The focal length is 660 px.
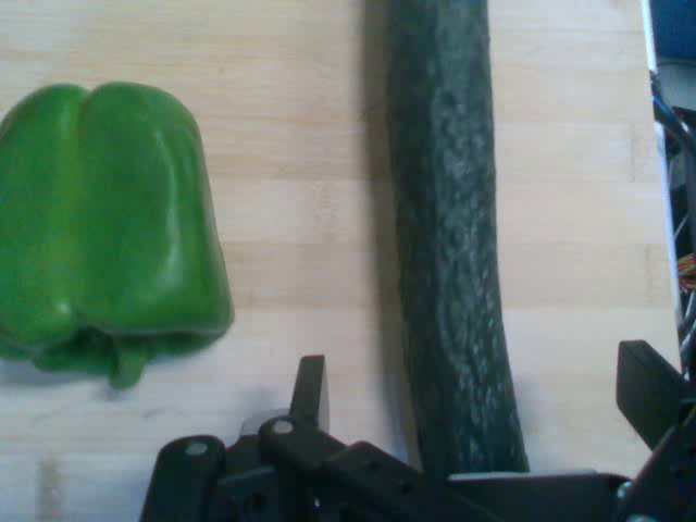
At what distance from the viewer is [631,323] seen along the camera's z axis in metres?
0.252

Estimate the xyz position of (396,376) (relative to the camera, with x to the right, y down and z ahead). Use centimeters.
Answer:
(1.7, 4.3, 24.1)

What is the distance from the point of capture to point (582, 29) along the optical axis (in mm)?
276

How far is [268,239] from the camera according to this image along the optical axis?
24.7 cm

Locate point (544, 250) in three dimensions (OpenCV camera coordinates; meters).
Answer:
(0.075, -0.004, 0.255)

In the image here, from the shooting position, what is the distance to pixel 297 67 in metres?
0.261

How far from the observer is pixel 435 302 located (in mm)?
211

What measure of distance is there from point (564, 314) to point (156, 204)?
15.4 centimetres

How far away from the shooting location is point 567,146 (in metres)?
0.265

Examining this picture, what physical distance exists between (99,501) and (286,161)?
13.7 cm

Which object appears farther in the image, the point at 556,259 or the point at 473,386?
the point at 556,259

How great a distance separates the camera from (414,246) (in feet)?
0.718

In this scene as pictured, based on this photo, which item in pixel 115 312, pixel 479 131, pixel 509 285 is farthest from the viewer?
pixel 509 285

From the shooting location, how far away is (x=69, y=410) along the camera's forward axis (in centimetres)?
23.0

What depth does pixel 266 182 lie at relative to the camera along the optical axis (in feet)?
0.825

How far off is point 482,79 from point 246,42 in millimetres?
97

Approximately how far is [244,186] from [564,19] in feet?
0.495

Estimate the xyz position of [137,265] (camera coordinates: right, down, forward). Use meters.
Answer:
(-0.061, 0.002, 0.192)

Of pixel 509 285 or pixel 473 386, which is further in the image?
pixel 509 285

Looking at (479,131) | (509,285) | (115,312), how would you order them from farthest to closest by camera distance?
(509,285) > (479,131) > (115,312)

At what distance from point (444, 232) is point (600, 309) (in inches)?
3.19

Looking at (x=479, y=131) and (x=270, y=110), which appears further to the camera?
(x=270, y=110)

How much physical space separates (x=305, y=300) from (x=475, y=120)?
0.290 feet
